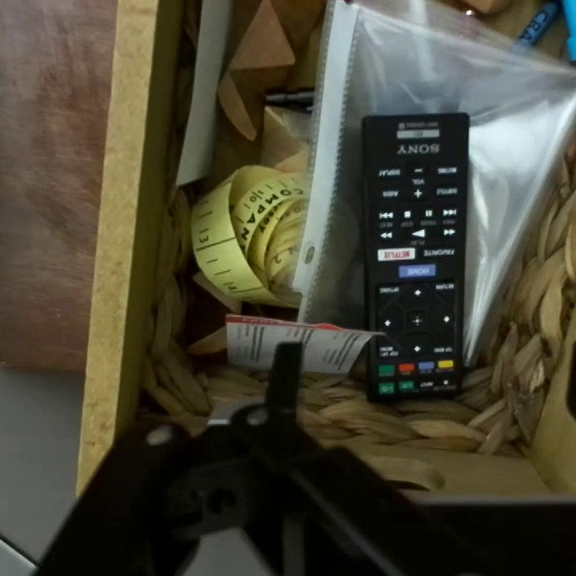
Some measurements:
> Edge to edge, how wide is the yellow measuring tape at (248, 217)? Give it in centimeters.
About 4.5 cm.
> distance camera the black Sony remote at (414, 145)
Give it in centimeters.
About 24.3 cm.
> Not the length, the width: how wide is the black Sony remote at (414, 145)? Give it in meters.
About 0.043 m.
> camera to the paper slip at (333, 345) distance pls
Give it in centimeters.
About 25.0 cm.
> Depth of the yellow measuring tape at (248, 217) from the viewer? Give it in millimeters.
About 240 mm.
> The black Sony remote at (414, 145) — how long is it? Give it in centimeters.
About 12.6 cm.
